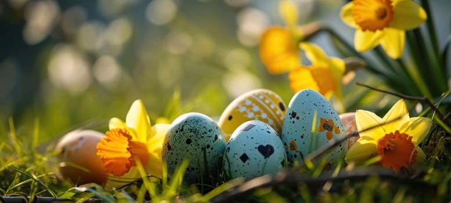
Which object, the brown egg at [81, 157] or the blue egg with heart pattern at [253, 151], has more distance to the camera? The brown egg is more distant.
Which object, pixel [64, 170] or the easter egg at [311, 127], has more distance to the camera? Pixel [64, 170] is more distant.
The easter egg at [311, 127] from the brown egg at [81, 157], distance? I get 194 mm.
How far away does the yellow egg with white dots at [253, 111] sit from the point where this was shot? It's about 483 mm away.
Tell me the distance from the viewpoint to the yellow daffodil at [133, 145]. The camera is 473 mm from the yellow daffodil at [133, 145].
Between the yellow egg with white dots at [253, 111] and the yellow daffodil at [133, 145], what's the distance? About 92 mm.
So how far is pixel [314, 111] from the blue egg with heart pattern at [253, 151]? ~52 mm
